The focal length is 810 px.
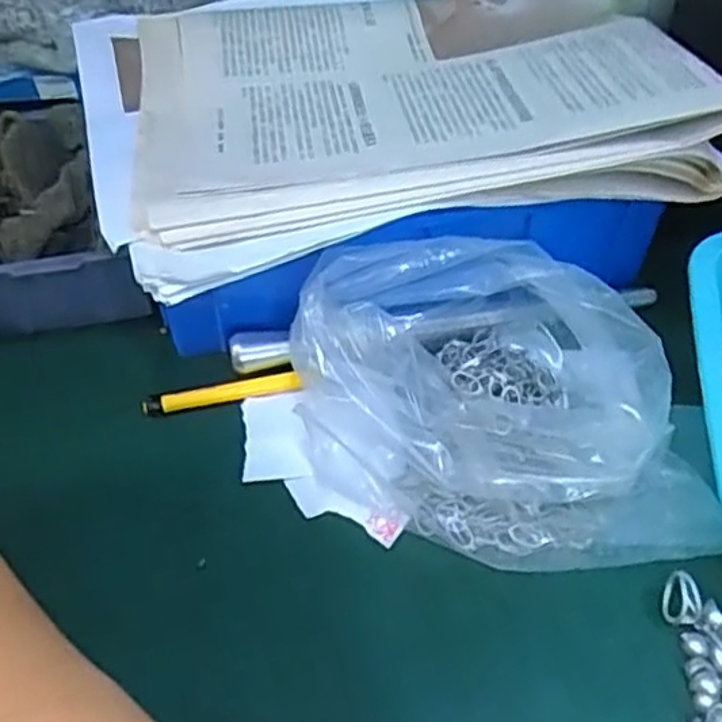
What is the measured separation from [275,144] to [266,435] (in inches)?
5.56

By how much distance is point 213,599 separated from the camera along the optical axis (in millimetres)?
360

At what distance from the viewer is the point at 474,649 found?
34.0cm

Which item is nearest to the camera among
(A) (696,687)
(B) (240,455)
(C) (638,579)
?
(A) (696,687)

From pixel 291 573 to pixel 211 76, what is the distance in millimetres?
260

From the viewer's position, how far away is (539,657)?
33.5 centimetres

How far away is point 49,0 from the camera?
2.119m

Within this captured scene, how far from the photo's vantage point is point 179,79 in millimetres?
437

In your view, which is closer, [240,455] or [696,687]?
[696,687]

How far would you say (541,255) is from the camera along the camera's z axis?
0.380m

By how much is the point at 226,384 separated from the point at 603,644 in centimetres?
21.5

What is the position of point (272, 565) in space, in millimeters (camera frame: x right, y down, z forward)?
(-39, 91, 365)

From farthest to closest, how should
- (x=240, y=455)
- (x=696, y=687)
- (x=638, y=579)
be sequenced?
(x=240, y=455)
(x=638, y=579)
(x=696, y=687)

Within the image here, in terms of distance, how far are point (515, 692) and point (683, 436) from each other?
14.1 centimetres

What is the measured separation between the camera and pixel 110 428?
0.412 metres

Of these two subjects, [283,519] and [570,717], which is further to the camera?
[283,519]

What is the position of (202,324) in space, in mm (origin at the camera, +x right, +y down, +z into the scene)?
(-86, -20, 445)

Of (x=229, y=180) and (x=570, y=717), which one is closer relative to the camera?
(x=570, y=717)

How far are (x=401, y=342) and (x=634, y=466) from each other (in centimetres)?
12.8

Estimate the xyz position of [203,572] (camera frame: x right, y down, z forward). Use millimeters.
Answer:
(-69, 93, 363)

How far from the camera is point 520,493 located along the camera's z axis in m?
0.369

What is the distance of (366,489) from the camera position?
0.381m

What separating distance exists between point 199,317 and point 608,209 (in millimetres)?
225
